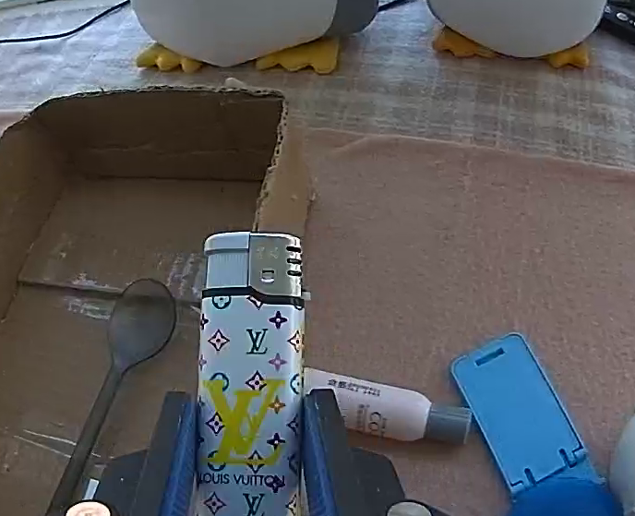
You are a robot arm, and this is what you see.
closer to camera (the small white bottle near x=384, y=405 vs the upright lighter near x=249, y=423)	the upright lighter
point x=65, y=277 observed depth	11.3 in
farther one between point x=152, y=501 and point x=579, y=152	point x=579, y=152
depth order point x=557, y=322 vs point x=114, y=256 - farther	point x=114, y=256
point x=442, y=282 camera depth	10.2 in
